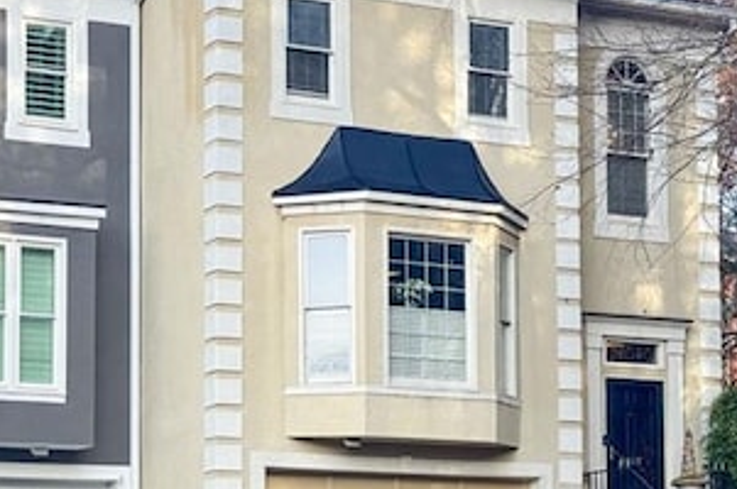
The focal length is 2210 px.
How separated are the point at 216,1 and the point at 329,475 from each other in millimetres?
5539

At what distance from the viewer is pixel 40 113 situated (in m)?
25.5

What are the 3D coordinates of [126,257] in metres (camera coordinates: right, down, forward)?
(-2.83, 0.16, 25.88)

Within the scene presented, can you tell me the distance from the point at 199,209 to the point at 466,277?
10.5 ft

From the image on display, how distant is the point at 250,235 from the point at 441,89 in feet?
10.4

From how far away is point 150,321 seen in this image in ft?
84.4

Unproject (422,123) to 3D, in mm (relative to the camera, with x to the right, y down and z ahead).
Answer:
(642, -1441, 26316)

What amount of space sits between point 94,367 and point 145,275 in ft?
4.61

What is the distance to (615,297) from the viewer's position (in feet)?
91.2

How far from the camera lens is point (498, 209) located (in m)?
25.7

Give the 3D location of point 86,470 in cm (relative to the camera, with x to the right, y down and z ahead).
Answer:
(-320, 258, 2512)

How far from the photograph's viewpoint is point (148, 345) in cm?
2573

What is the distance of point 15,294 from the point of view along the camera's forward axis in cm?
2454

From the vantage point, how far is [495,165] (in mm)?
26768

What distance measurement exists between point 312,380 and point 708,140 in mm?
7642

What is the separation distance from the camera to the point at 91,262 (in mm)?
25040

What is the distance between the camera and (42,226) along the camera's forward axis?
24.8 meters

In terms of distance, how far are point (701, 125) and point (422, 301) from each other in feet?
18.7
